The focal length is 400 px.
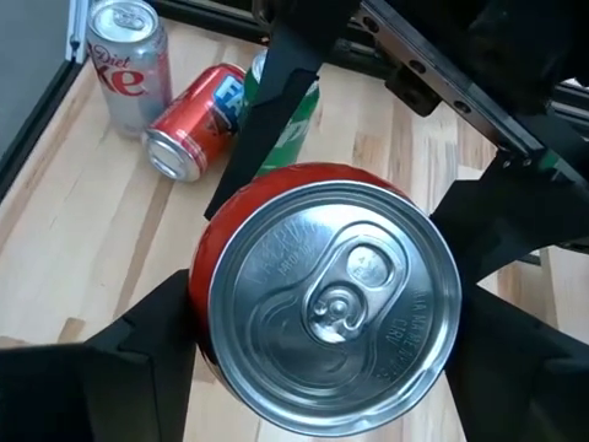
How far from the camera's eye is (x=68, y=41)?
430mm

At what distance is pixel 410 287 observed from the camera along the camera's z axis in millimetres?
93

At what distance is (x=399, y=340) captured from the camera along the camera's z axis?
0.091m

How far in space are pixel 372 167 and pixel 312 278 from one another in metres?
0.385

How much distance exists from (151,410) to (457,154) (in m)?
0.493

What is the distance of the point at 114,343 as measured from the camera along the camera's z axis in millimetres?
64

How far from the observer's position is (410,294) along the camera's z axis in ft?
0.305

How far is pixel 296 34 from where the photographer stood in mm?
118

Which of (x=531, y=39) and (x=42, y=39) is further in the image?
(x=42, y=39)

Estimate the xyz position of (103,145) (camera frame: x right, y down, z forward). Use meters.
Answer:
(-0.193, -0.076, 0.397)

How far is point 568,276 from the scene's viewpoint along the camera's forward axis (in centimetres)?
38.9

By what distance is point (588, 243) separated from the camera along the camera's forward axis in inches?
5.64

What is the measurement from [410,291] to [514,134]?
85 mm

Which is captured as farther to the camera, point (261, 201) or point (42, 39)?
point (42, 39)

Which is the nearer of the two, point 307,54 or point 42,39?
point 307,54

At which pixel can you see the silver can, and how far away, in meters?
(130, 64), 0.319 meters

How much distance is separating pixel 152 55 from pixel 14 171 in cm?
17.8

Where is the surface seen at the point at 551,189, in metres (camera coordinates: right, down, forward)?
(0.081, -0.010, 0.127)
